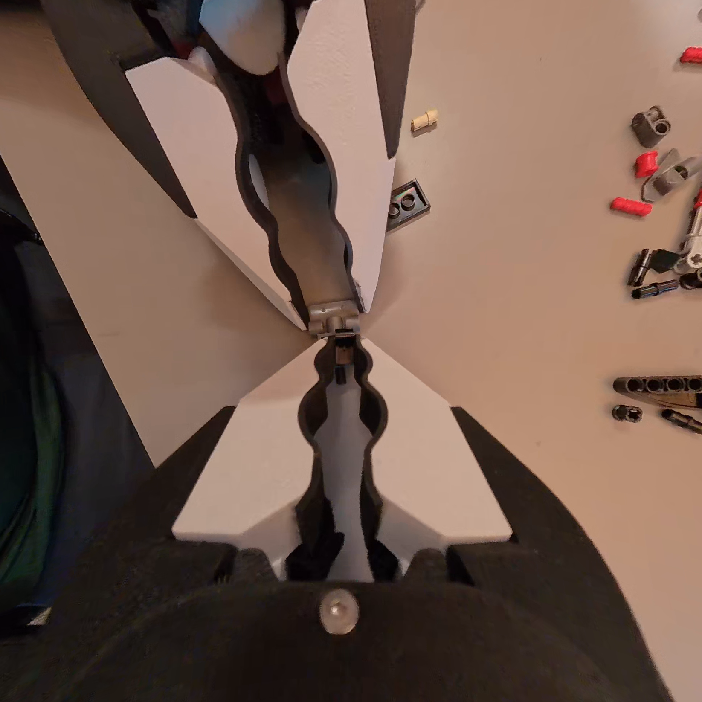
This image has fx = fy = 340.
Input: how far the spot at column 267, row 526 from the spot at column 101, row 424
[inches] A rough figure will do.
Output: roughly 10 inches
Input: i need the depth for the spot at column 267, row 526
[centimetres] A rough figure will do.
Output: roughly 6 centimetres
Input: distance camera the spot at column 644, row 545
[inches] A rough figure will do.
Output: roughly 6 inches
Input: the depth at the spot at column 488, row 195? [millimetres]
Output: roughly 171 millimetres
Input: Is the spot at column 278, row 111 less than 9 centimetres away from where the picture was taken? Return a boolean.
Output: false
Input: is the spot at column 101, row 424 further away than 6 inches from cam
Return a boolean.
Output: true
